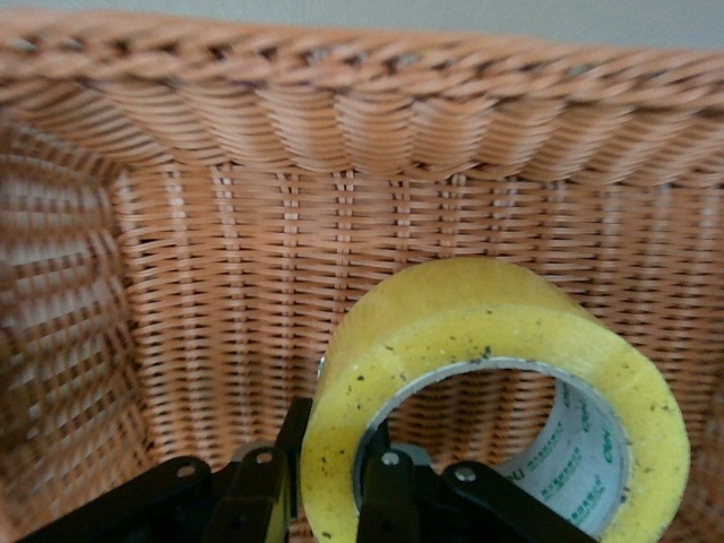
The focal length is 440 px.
How far back from the lens is the spot at (317, 467) in cm? Answer: 12.4 cm
How far back from the lens is the spot at (268, 199) in cm? Answer: 18.0 cm
How far back from the lens is the spot at (698, 321) in cm? Answer: 20.3 cm
How far back from the lens is the spot at (425, 198) in cm? Answer: 18.2 cm
How far back from the lens is the spot at (52, 42) in cm? Answer: 11.2 cm
How far back from the lens is the spot at (157, 497) in cm? Answer: 10.0 cm
Camera distance of the spot at (570, 225) in cm? Answer: 18.8 cm
If you measured straight from the spot at (425, 198) to the spot at (317, 467) with a ruler, what would you get in cm? Answer: 11.1 cm
